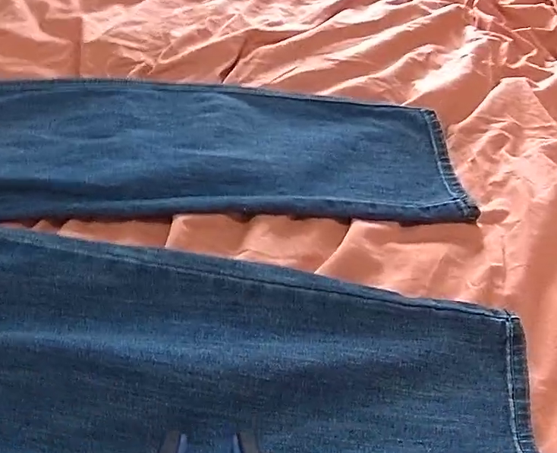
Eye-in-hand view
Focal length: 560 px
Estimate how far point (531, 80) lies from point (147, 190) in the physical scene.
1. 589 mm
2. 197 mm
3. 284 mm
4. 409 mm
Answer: 1
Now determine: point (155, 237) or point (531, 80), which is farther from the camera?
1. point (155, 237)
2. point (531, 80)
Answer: 2
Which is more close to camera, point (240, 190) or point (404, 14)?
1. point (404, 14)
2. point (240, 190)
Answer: 2
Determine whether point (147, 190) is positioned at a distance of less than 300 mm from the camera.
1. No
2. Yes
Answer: 1
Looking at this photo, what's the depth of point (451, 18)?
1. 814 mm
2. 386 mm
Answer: 1
